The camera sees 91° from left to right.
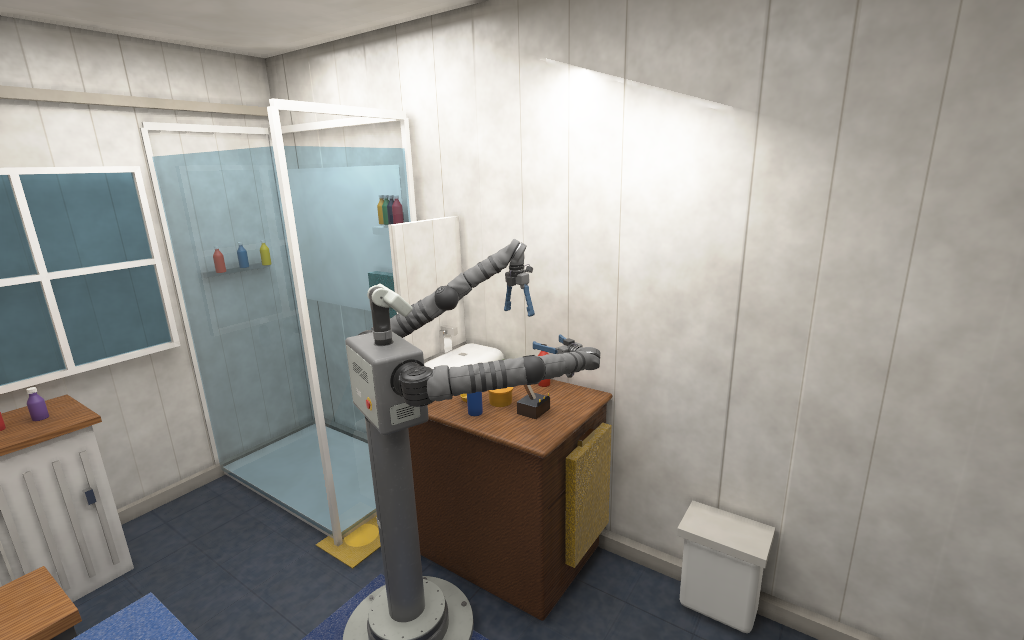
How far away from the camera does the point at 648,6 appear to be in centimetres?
189.0

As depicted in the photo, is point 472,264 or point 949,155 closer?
point 949,155

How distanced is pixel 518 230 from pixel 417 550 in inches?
58.31

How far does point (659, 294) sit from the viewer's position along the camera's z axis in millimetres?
2146

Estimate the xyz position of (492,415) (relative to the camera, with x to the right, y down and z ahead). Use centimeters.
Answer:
(-8.5, 41.8, 222.0)

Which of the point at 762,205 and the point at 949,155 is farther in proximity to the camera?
the point at 762,205

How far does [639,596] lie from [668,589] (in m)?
0.147

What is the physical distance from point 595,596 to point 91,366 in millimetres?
2762

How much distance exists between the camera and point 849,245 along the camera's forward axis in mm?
1722

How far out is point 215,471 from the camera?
10.811 feet

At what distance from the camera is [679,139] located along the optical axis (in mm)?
1946

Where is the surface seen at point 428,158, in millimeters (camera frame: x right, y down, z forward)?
(-440, -852, 2678)

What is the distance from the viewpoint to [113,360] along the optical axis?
2.692 m

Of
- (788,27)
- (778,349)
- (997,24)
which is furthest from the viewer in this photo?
(778,349)

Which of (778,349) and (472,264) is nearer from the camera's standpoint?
(778,349)

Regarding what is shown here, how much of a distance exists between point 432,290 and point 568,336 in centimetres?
72.4

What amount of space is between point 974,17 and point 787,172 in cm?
58.7

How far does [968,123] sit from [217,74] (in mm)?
3560

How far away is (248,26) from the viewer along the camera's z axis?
2541mm

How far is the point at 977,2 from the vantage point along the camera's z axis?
4.633 feet

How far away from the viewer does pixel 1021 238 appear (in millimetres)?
1480

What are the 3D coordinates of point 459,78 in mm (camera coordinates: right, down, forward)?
(-253, -1162, 2443)

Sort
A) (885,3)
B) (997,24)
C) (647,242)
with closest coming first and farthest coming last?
1. (997,24)
2. (885,3)
3. (647,242)
